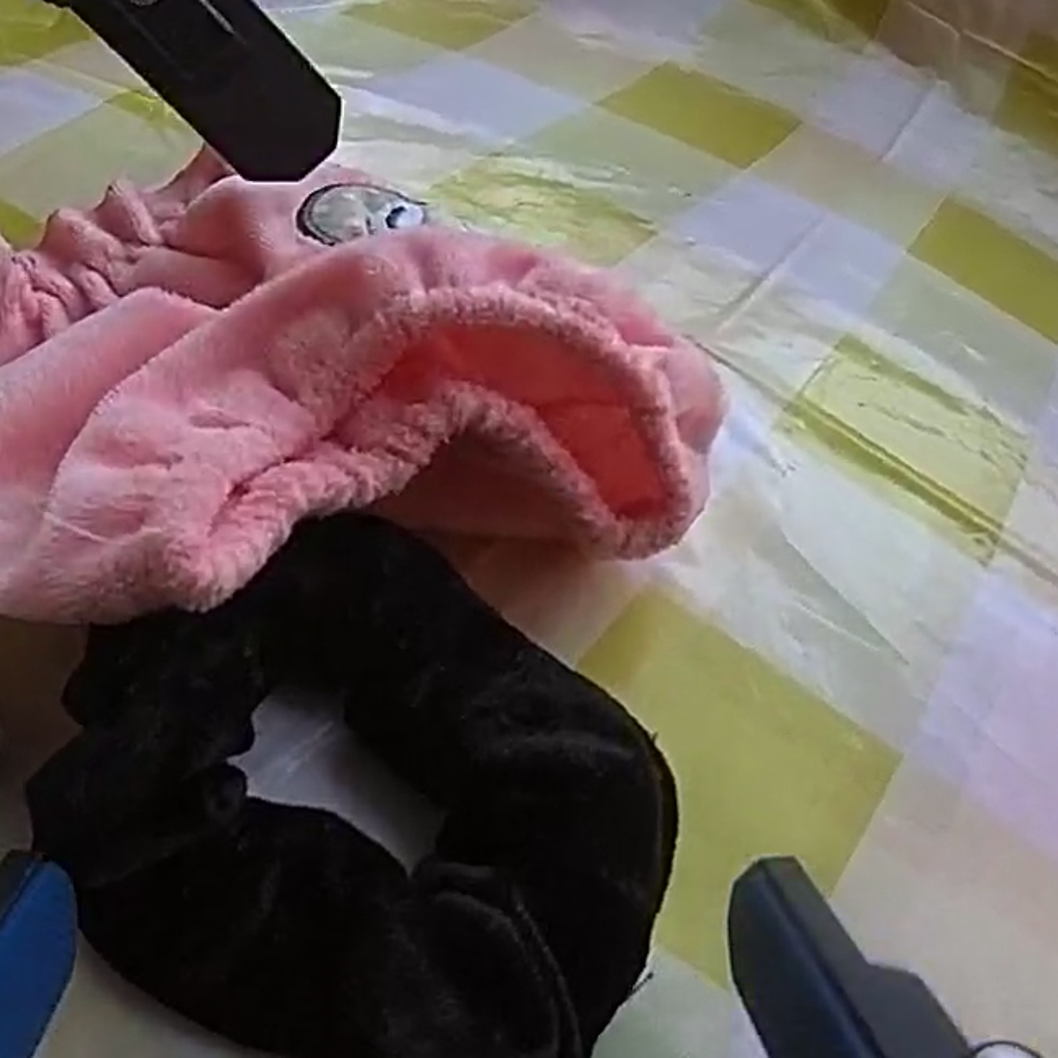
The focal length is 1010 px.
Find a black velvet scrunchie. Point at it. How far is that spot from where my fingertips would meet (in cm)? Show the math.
Where the fingertips would meet: pixel (413, 865), depth ≈ 12.9 cm
Black velvet scrunchie: pixel (475, 969), depth ≈ 11.3 cm
Ahead = object depth - fingertip depth = 11.3 - 12.9 = -1.6 cm
Right of the fingertips ≈ 0.7 cm
Down from the fingertips ≈ 0.9 cm
Distance = √(ahead² + right² + down²) = √((-1.6)² + 0.7² + 0.9²) = 2.0 cm
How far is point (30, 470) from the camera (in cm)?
14.3
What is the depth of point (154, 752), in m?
0.123
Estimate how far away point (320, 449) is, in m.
0.147
